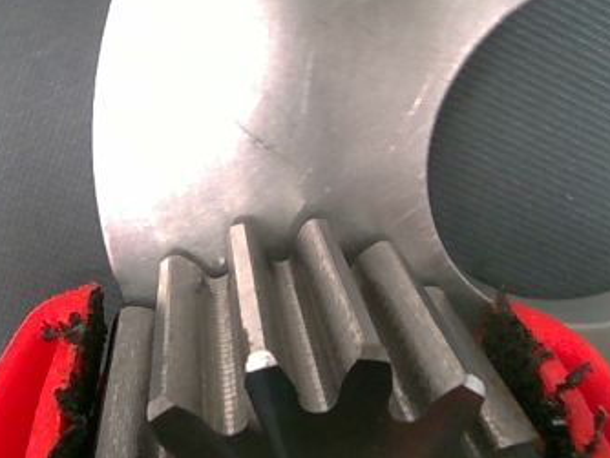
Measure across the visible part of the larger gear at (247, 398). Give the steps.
True size ≈ 4.3 cm
Opposite edges: (105, 398), (510, 398)
Apparent size = 510 - 105 = 405 px
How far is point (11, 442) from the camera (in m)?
0.07
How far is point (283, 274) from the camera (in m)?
0.09
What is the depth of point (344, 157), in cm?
9.5
